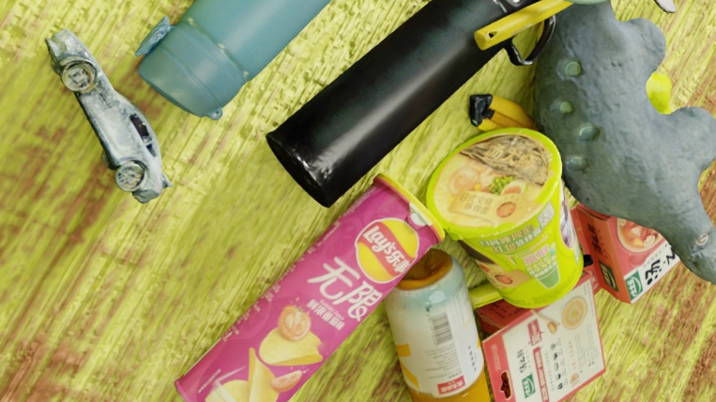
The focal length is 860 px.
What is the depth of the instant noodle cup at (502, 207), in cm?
70.6
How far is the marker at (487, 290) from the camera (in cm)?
76.5
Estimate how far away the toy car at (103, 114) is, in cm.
53.7
